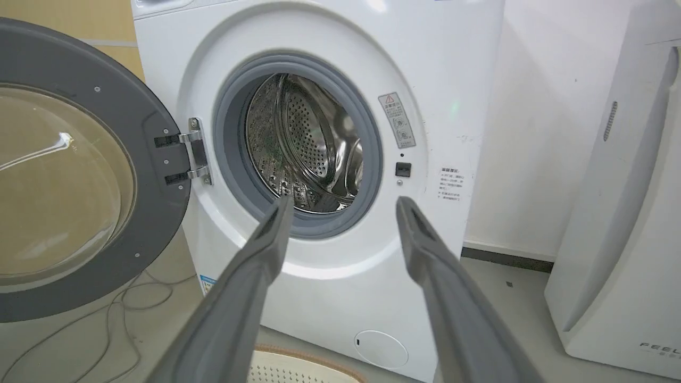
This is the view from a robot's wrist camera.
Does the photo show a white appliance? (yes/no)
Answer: yes
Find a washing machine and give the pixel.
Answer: column 340, row 47
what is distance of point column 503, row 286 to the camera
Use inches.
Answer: roughly 31.7 in
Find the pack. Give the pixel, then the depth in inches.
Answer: I can't see the pack here.
